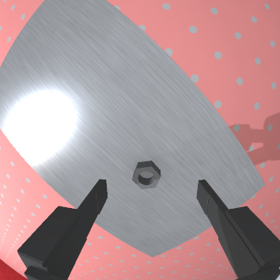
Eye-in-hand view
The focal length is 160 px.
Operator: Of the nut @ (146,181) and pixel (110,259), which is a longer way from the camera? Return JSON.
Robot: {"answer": "pixel (110,259)"}
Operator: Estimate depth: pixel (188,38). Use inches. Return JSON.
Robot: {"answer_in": 5.0}
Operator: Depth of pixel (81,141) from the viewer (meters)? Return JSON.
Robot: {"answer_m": 0.169}
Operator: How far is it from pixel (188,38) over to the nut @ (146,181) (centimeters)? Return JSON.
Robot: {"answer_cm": 15.1}
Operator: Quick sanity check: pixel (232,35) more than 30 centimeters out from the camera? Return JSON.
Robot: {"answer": false}
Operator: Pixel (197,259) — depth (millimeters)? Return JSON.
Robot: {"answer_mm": 232}
